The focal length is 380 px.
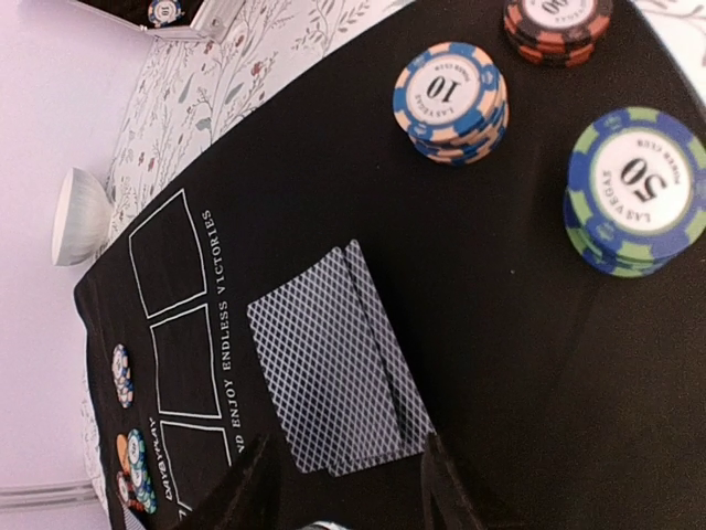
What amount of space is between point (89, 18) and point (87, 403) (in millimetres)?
543

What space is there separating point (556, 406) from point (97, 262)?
0.434m

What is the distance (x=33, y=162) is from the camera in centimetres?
35.6

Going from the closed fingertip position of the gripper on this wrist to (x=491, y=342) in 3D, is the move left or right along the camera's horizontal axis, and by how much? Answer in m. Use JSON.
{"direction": "right", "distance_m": 0.046}

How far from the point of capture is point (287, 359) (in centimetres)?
16.7

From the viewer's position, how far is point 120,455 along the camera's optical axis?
31.4cm

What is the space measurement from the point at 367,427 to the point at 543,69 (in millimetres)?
151

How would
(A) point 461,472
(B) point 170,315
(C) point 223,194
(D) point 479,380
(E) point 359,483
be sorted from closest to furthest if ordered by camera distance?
1. (A) point 461,472
2. (D) point 479,380
3. (E) point 359,483
4. (C) point 223,194
5. (B) point 170,315

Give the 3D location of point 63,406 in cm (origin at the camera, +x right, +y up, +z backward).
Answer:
(-44.4, -22.6, -43.5)

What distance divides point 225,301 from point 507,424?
16.1 centimetres

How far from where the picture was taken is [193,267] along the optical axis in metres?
0.230

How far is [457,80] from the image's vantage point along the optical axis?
0.375ft

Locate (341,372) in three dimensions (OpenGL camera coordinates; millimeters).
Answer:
(-4, -45, -148)

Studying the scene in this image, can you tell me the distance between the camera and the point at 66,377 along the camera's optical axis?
1.435ft

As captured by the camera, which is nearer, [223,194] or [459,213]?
[459,213]

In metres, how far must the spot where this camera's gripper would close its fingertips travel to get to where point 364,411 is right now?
0.047

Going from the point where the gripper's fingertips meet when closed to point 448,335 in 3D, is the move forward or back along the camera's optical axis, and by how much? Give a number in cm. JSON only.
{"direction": "forward", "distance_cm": 3.2}

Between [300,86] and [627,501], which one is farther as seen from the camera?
[300,86]

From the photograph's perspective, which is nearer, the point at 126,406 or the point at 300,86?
the point at 300,86

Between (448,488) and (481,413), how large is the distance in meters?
0.051

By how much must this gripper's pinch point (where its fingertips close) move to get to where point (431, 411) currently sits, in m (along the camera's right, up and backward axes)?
(0.029, -0.002, -0.032)

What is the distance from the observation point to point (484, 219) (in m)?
0.122

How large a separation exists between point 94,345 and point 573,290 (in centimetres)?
48.6

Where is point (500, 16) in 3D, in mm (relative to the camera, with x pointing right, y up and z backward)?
(61, 99, -122)

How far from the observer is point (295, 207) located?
17.7cm

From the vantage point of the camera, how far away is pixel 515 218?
0.378 ft

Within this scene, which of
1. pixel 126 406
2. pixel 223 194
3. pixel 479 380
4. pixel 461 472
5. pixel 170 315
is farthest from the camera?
pixel 126 406
